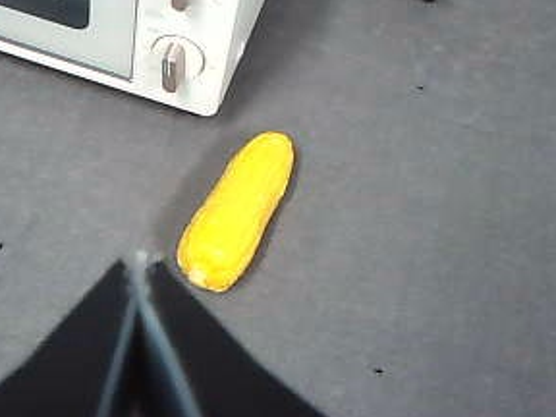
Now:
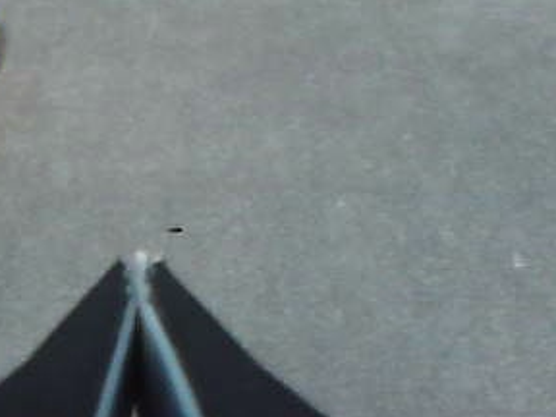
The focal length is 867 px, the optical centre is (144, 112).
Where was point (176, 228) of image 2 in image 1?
[379, 369]
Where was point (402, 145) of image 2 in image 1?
[547, 336]
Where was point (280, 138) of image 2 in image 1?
[465, 308]
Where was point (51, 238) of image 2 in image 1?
[304, 354]
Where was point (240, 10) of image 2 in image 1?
[472, 169]
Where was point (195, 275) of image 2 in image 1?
[382, 406]
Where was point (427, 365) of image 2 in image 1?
out of view
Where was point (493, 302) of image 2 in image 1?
out of view
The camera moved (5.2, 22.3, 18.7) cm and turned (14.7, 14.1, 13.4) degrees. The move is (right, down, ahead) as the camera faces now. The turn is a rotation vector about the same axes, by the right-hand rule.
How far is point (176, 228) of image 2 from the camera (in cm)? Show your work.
Match in image 1: (379, 369)
Lens distortion: small
Without the rotation = (379, 369) rotated by (-14.7, -14.1, -13.4) degrees = (257, 573)
Shift in y = 573 - 228 = 345 px
Pixels from centre = 573 - 112 = 461 px
Depth = (focal length * move down - pixels from centre * move ahead) / shift = (867 * 22.3 - 461 * 18.7) / 345 = (19334.1 - 8620.7) / 345 = 10713.4 / 345 = 31.1 cm
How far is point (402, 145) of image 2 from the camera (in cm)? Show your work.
Match in image 1: (547, 336)
Lens distortion: small
Without the rotation = (547, 336) rotated by (-14.7, -14.1, -13.4) degrees = (399, 482)
Shift in y = 482 - 145 = 337 px
Pixels from centre = 482 - 112 = 370 px
Depth = (focal length * move down - pixels from centre * move ahead) / shift = (867 * 22.3 - 370 * 18.7) / 337 = (19334.1 - 6919) / 337 = 12415.1 / 337 = 36.8 cm
